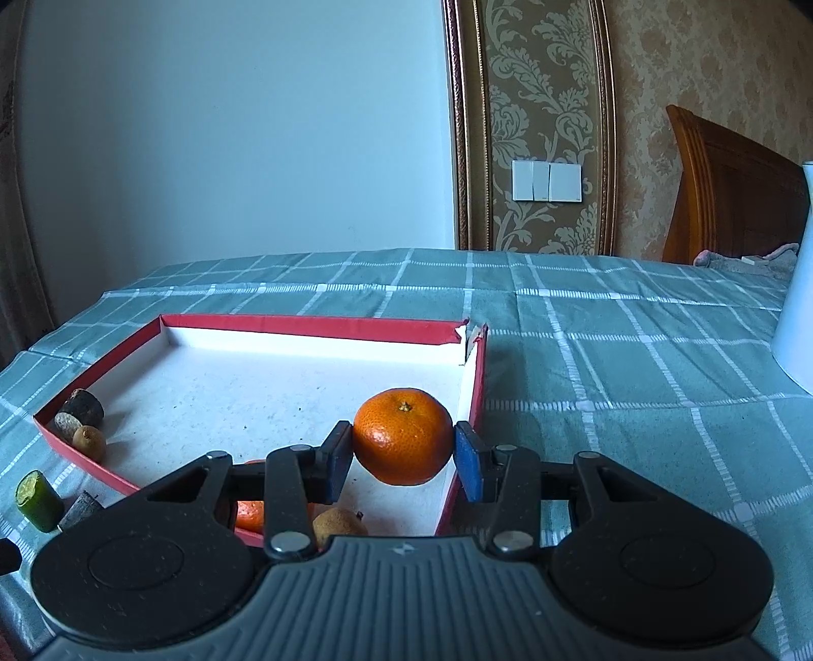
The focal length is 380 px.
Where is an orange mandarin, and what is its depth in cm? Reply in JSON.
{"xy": [403, 435], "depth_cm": 12.2}
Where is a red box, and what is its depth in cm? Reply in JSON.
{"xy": [315, 321], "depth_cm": 30.4}
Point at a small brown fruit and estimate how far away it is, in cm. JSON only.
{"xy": [337, 523], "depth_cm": 14.6}
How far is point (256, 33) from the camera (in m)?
0.59
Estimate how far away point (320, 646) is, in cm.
3.5
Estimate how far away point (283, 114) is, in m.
0.69
